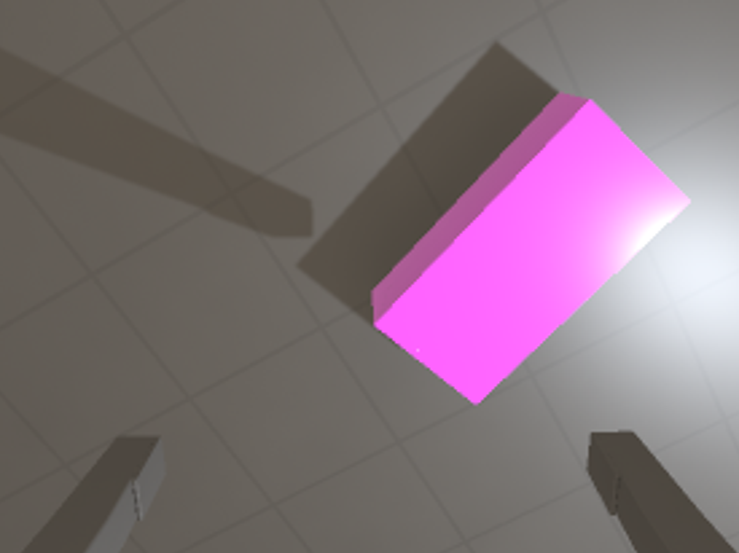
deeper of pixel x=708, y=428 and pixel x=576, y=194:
pixel x=708, y=428
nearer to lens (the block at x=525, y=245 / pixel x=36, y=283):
block at x=525, y=245
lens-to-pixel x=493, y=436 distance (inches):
8.7
